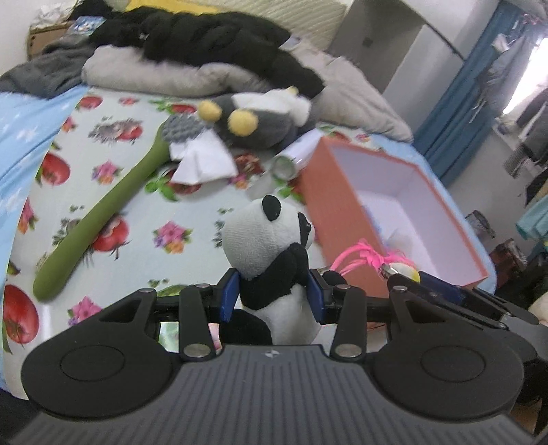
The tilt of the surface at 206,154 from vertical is 80°.
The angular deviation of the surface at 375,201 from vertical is 87°.
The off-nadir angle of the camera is 45°.
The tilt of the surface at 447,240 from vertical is 3°.
